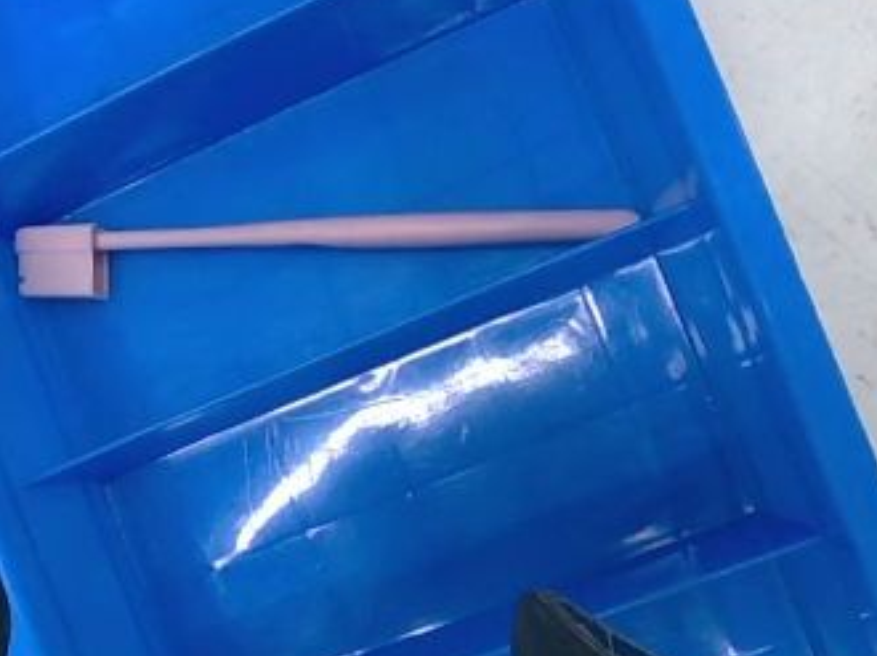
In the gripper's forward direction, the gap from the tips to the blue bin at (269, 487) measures 0.121 metres.
